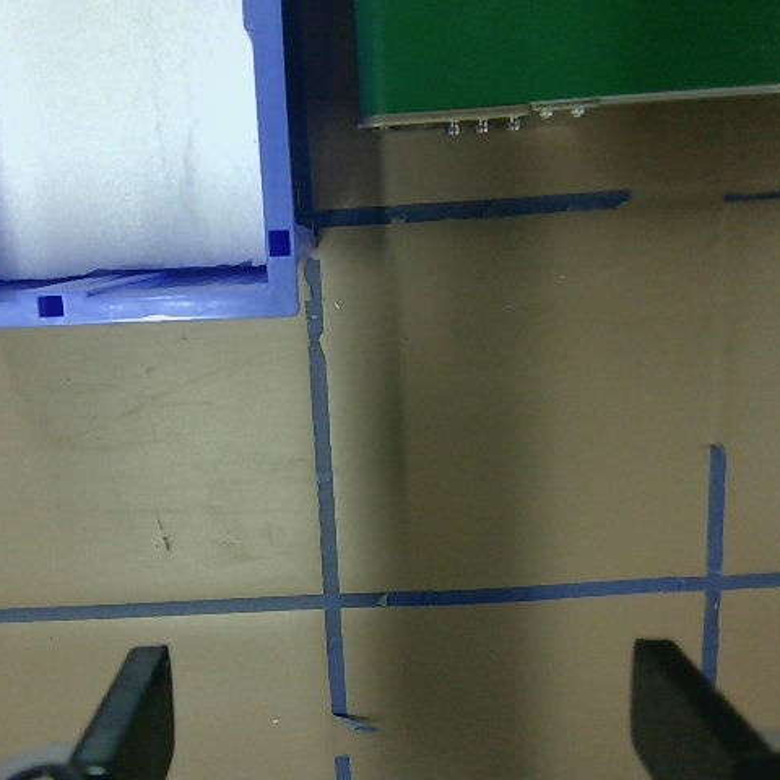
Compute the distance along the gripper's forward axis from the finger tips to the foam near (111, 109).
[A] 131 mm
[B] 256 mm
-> [B] 256 mm
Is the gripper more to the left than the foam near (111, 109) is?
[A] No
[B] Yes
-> [A] No
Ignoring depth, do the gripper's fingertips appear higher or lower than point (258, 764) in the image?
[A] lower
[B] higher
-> [B] higher
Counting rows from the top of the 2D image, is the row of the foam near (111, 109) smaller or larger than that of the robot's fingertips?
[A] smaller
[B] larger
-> [A] smaller
